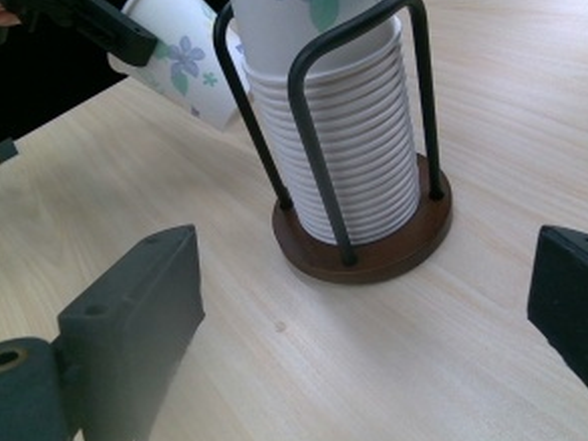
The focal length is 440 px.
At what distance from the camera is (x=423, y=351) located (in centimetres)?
19.7

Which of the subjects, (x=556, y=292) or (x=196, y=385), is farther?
(x=196, y=385)

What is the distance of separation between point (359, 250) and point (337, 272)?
1.7 centimetres

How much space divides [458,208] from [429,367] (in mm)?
99

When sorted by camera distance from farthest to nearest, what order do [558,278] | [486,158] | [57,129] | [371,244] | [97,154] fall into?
[57,129] → [97,154] → [486,158] → [371,244] → [558,278]

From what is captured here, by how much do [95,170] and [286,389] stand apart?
28.4cm

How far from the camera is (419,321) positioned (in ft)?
0.681

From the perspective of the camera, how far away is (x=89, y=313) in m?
0.068

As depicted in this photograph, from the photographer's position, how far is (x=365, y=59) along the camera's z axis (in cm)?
17.0

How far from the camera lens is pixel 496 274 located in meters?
0.212

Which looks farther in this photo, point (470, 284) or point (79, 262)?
point (79, 262)

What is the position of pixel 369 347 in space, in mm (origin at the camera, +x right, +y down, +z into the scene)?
(36, 60, 206)

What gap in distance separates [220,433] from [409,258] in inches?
4.81

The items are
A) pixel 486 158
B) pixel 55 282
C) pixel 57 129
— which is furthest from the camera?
pixel 57 129

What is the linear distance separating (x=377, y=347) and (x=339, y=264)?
0.047 m

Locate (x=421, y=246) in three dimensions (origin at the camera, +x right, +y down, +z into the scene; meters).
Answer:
(0.066, 0.014, 0.223)

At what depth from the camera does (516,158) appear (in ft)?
0.857

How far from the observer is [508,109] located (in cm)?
29.3

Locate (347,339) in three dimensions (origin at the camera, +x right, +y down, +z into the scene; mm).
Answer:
(26, 58, 213)

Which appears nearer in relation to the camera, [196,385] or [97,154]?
[196,385]

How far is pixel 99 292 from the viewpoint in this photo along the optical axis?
0.235 feet

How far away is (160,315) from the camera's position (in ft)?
0.253

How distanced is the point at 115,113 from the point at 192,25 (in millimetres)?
240
